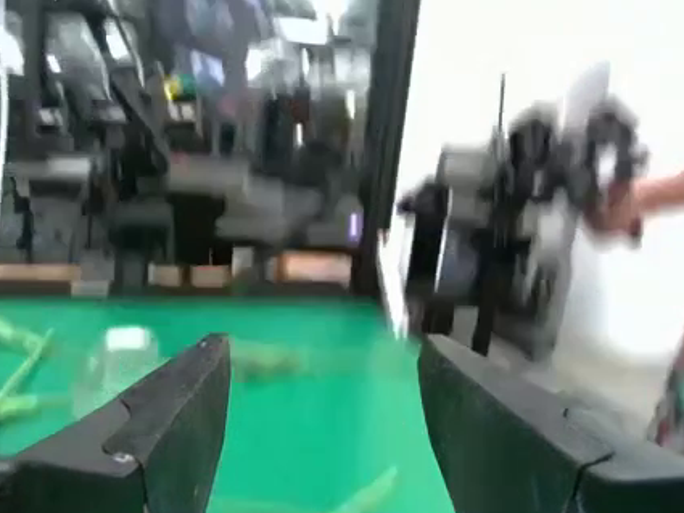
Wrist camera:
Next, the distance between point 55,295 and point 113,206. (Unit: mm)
Around 156 mm
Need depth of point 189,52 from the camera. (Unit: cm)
Around 112.9 cm
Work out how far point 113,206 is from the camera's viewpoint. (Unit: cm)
Around 68.2 cm
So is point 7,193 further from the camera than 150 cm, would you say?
No
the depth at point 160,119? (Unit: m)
Around 0.570 m
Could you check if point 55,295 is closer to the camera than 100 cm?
Yes
